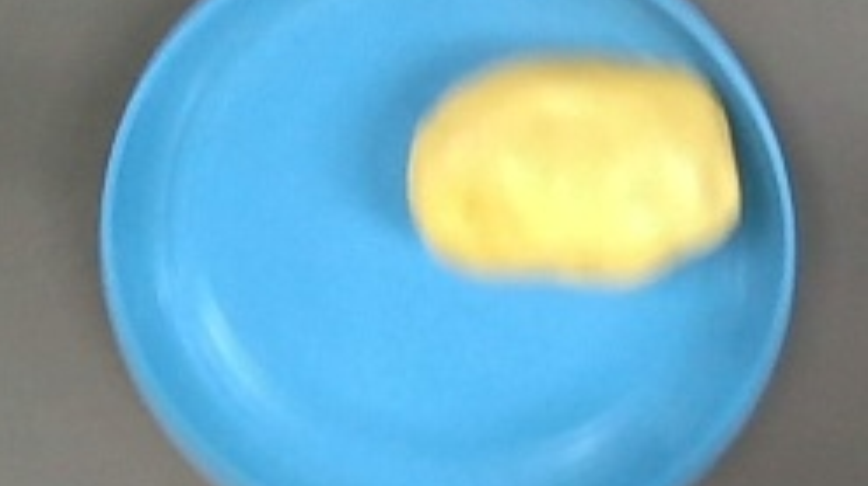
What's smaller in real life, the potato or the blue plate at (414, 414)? potato
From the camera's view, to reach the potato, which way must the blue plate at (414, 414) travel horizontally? right
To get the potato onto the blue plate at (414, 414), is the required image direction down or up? down
